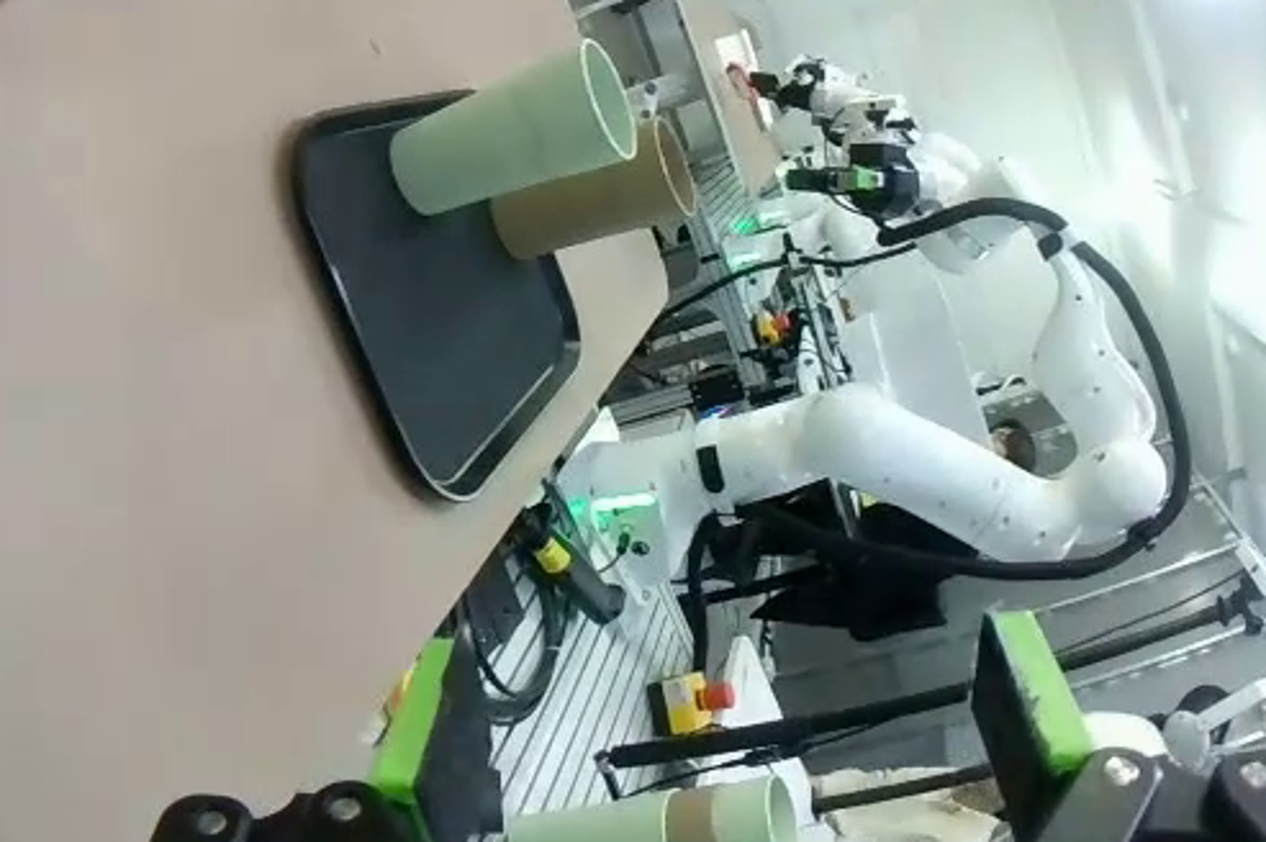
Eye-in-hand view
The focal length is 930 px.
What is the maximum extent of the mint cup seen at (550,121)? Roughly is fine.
~7 inches.

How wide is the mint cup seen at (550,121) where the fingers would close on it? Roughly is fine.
~3 inches.

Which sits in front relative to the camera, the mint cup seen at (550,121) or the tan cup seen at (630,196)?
The mint cup.

